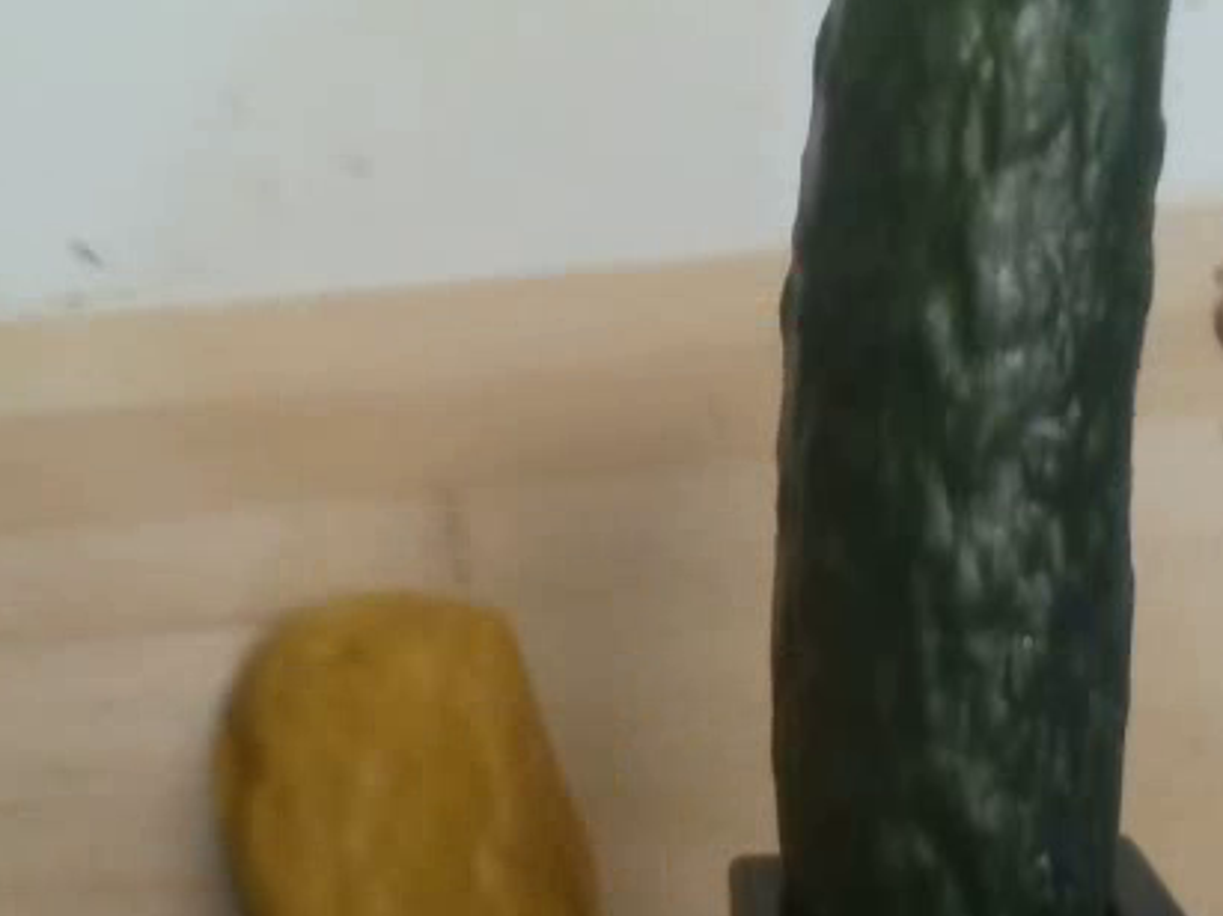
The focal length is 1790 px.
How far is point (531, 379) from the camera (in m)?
0.36
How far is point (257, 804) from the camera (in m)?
0.29
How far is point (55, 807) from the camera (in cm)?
34.4
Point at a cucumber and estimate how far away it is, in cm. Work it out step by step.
Location: (974, 260)
Edge pixels: (777, 570), (1131, 589)
Size in the image = √((1131 − 777)² + (589 − 570)²) = 355 px
Real size ≈ 3.0 cm
Distance = focal length × real size / size in the image = 1790 × 3.0 / 355 = 15.1 cm
